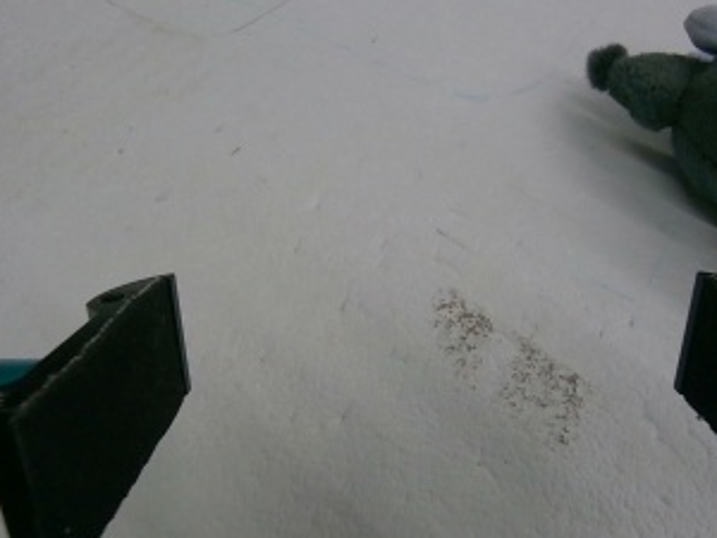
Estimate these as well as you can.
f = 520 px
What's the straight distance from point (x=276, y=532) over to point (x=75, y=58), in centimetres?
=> 21.8 cm
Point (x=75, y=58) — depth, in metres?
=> 0.233 m
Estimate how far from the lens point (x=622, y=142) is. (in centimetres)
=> 19.3 cm
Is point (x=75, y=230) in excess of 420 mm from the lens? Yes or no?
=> no
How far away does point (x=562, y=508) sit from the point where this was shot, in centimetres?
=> 12.4 cm
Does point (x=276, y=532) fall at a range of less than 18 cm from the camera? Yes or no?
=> yes
